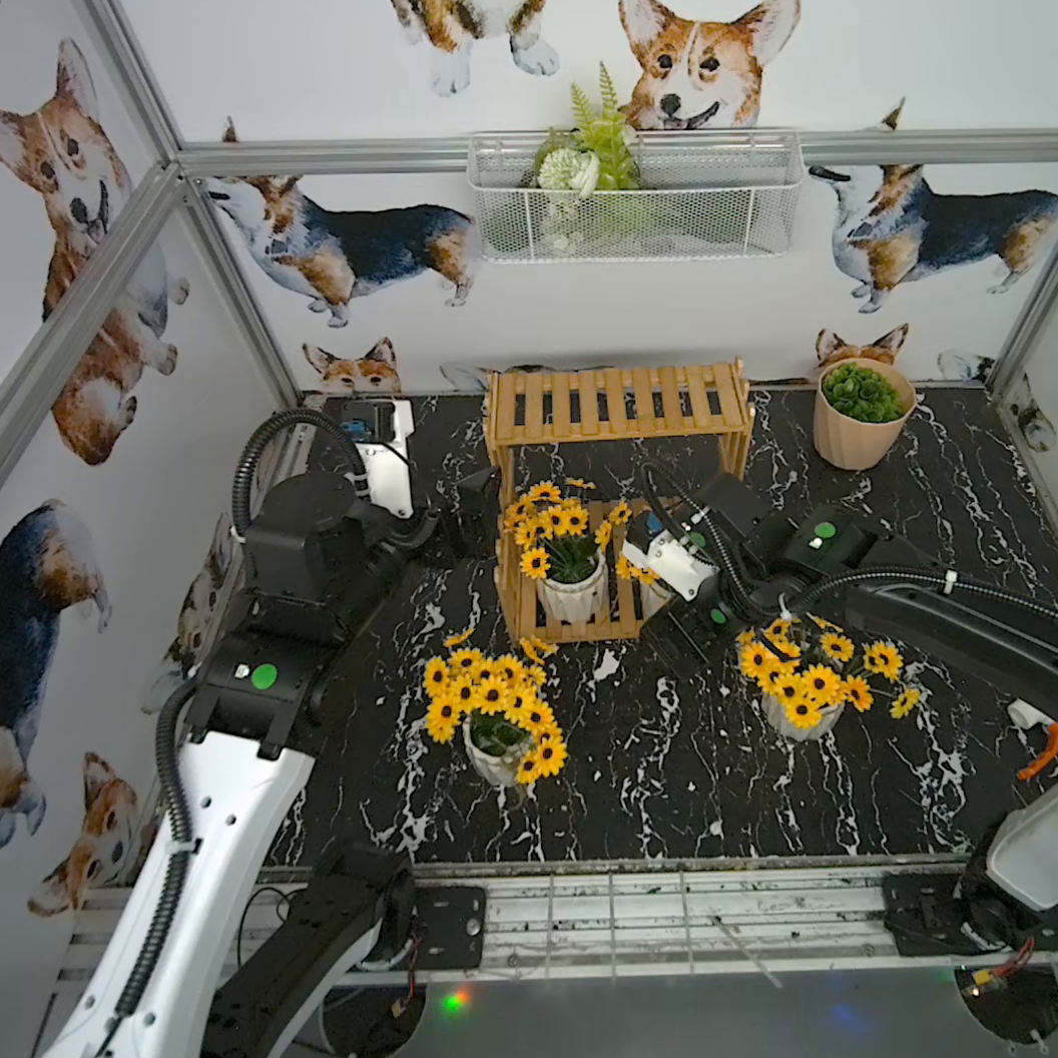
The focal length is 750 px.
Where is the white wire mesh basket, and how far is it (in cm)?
(723, 193), 86.0 cm
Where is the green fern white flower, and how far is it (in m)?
(597, 153), 0.835 m
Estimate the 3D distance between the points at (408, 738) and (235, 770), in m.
0.469
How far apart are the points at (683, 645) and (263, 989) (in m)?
0.399
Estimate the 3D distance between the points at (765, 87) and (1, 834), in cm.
109.6
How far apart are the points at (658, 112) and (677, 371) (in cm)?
33.4
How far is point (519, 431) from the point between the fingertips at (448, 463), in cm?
14.9
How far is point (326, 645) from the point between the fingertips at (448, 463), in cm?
22.2
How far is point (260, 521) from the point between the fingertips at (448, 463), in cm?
22.6
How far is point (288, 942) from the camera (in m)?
0.563
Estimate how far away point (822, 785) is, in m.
0.846
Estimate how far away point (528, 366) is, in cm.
123.2
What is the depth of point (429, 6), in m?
0.835
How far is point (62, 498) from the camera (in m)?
0.738
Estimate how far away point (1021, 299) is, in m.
1.144
